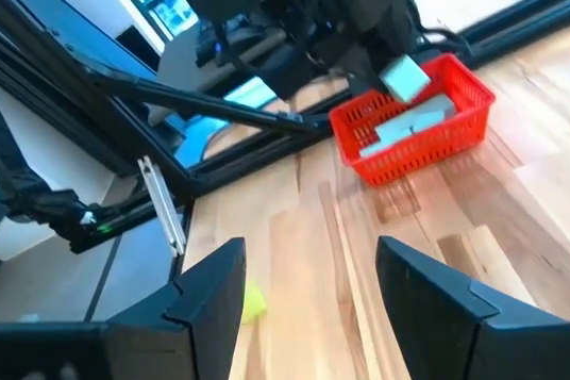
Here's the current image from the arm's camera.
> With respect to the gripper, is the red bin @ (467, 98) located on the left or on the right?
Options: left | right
right
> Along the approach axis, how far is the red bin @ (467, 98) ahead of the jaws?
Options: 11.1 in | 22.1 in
11.1 in
